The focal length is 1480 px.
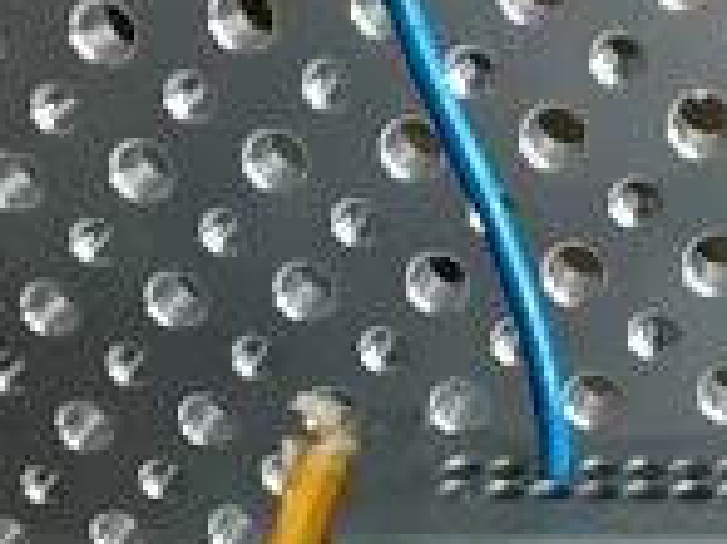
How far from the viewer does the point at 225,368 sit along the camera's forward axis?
229 mm

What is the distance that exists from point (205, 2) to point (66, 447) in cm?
7.8

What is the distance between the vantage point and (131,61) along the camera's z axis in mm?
213

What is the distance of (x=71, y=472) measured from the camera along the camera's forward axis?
0.802ft

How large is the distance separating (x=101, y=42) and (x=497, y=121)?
2.23 inches

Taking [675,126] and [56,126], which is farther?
[56,126]

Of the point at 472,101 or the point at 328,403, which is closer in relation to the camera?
the point at 472,101

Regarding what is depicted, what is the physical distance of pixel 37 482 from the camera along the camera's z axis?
24.9 cm

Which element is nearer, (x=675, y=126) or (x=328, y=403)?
(x=675, y=126)

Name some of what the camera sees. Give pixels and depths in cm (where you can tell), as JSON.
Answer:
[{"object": "black connector", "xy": [610, 501], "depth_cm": 11.9}, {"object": "blue cable", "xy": [442, 96]}]

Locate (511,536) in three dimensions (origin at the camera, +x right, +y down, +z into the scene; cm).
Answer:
(1.2, 2.1, 11.6)

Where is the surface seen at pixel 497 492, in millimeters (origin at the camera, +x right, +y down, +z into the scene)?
(11, 18, 124)

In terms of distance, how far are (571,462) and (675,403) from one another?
0.294 feet

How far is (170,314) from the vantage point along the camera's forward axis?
9.01 inches

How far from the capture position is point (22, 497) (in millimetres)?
249

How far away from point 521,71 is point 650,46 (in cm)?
1.8

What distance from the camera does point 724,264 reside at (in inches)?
8.10

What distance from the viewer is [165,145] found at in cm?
21.7
